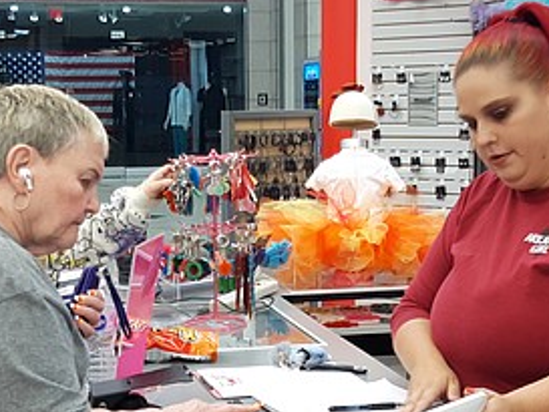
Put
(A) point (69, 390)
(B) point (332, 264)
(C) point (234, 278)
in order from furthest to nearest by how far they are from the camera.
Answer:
(B) point (332, 264), (C) point (234, 278), (A) point (69, 390)

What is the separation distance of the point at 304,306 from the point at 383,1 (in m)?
4.09

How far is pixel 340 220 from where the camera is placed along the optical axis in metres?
4.73

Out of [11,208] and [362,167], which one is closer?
[11,208]

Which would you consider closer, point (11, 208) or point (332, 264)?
point (11, 208)

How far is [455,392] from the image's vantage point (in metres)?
2.11

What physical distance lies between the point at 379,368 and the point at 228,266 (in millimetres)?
933

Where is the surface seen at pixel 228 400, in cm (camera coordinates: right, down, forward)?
(-10, 42, 245)

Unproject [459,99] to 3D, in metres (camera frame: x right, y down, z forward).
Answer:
(0.34, -0.19, 2.13)

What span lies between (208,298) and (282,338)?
593mm

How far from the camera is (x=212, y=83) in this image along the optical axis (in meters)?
13.0

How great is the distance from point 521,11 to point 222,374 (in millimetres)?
1100

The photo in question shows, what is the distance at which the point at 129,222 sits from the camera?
350cm

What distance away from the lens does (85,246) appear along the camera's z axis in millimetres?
3472

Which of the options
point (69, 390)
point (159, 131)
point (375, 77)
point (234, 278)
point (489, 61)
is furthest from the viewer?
point (159, 131)

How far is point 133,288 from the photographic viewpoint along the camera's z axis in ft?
10.1

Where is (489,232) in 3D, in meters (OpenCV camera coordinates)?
(0.41, 0.05, 2.21)

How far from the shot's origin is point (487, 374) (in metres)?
2.12

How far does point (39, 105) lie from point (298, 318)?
6.17 ft

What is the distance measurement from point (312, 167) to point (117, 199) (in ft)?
12.5

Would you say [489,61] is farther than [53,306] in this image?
Yes

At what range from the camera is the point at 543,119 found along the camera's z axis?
2.04m

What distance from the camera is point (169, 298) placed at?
3.78 meters
